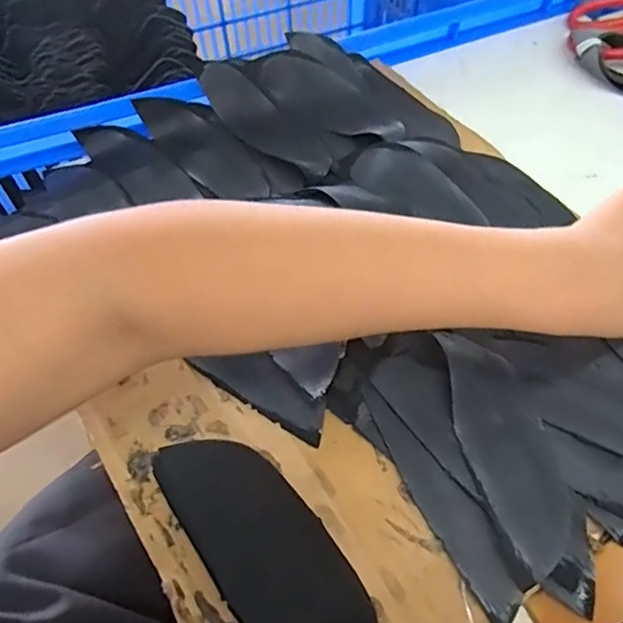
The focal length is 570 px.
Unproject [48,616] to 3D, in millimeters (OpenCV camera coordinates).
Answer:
(-185, 215, 420)

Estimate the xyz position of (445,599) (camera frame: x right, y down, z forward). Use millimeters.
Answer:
(66, 140, 280)

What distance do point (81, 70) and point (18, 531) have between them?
0.465 m

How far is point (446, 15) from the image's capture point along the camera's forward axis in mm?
522

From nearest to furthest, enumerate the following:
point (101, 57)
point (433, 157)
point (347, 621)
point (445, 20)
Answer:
point (347, 621) < point (433, 157) < point (445, 20) < point (101, 57)

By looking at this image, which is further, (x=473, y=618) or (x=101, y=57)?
(x=101, y=57)

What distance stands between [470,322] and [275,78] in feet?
0.978

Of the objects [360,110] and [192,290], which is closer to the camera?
[192,290]

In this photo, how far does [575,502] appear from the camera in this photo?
0.298 m

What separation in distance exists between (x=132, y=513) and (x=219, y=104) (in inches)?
12.68

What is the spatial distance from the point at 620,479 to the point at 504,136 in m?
0.286

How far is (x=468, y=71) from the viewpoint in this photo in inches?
20.89

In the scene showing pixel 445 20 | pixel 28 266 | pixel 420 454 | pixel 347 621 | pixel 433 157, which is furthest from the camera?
pixel 445 20

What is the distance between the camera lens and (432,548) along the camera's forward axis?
0.963ft

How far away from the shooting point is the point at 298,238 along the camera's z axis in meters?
0.245

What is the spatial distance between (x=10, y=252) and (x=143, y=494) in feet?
0.505

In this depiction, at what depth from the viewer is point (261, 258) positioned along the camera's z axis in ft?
0.792

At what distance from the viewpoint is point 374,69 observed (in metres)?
0.502

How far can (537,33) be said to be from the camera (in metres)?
0.553

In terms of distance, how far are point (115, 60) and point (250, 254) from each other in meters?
0.529

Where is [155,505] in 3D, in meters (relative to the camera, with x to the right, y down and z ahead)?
(-0.083, 0.103, 0.313)

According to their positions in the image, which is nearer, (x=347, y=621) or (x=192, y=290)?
(x=192, y=290)

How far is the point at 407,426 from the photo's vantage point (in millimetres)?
326
